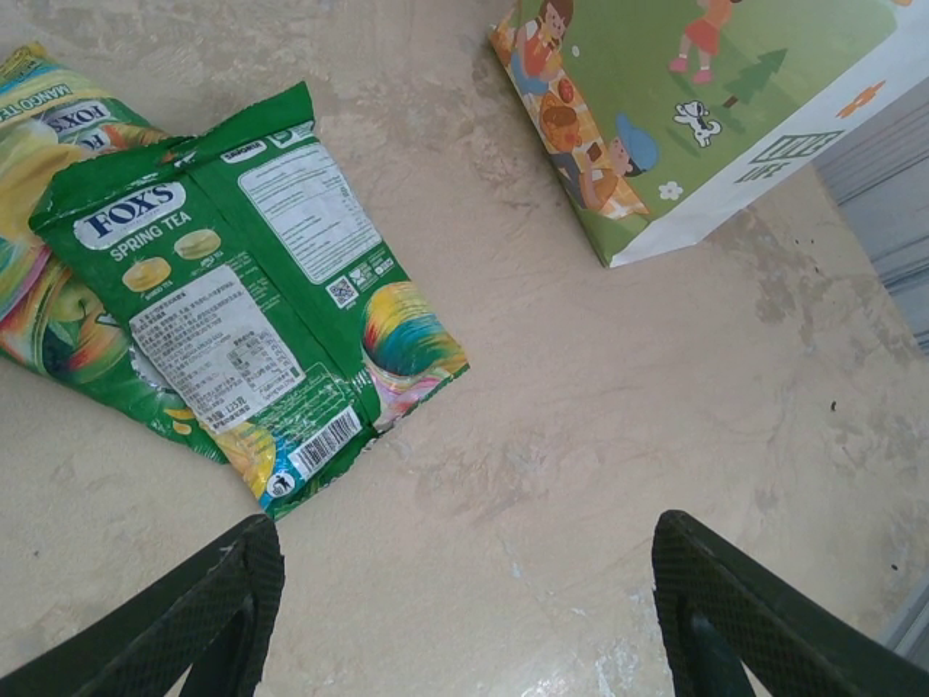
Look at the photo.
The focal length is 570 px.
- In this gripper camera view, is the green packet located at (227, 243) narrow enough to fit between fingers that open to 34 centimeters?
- Yes.
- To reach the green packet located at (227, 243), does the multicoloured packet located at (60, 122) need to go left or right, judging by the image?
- Right.
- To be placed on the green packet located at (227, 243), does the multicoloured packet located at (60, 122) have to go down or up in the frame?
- Down.
